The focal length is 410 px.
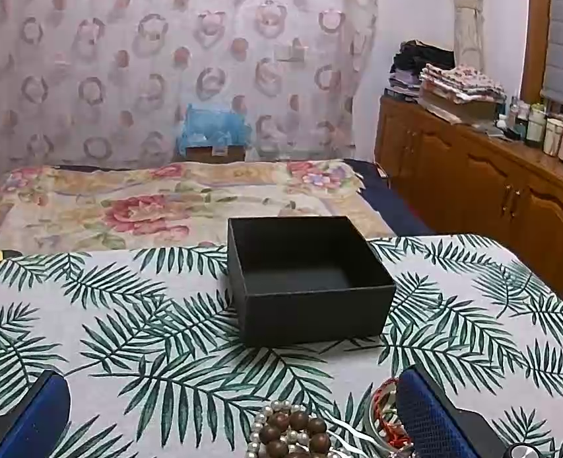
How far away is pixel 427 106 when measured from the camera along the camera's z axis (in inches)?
76.48

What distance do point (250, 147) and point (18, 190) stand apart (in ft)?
4.341

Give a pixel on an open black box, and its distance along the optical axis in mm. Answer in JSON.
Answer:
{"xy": [305, 279], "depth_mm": 424}

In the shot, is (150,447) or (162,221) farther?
(162,221)

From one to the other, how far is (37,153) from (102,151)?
379 mm

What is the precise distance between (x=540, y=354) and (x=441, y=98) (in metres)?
1.729

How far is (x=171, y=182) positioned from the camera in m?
1.389

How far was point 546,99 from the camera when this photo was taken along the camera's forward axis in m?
1.657

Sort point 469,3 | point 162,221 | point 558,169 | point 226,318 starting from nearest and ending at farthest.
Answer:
point 226,318, point 162,221, point 558,169, point 469,3

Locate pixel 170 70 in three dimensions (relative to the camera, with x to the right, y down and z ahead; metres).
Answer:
(-0.562, -0.843, 1.969)

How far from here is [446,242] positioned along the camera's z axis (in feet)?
1.745

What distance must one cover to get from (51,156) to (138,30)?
32.92 inches

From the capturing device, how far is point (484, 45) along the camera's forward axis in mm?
1911

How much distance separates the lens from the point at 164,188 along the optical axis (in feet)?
4.433

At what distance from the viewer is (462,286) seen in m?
0.441

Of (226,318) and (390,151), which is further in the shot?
(390,151)

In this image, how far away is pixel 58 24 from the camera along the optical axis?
5.466 ft

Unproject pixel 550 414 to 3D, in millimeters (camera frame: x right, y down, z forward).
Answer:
(245, 155, 274)
